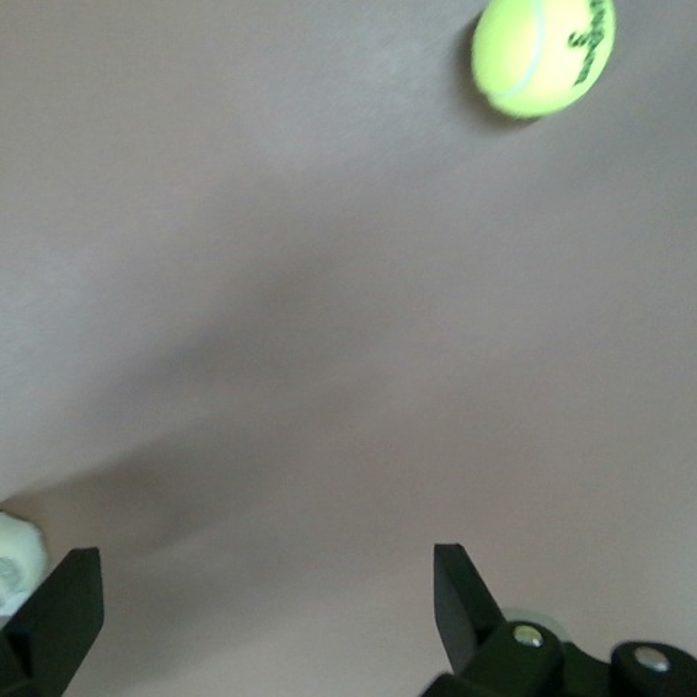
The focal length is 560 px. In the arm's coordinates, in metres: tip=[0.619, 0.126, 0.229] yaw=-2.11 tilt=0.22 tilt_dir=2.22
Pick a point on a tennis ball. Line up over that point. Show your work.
Tennis ball: at (542, 51)
Where the gripper would land: (314, 330)
Error right in the picture ≈ 0.114 m
Error up in the picture ≈ 0.160 m
Picture right, in the arm's axes = (cos(yaw), sin(yaw)) = (cos(-2.11), sin(-2.11)) = (-0.513, -0.858)
Picture up, in the arm's axes = (-sin(yaw), cos(yaw)) = (0.858, -0.513)
Move = error right · picture right + error up · picture up = 0.114 · (-0.513, -0.858) + 0.160 · (0.858, -0.513) = (0.079, -0.180) m
Target = tip + move = (0.619, 0.126) + (0.079, -0.180) = (0.698, -0.054) m
Length of the move = √(0.079² + (-0.180)²) = 0.197 m
Already lined up (within 0.02 m)? 0.197 ≥ 0.02, so no
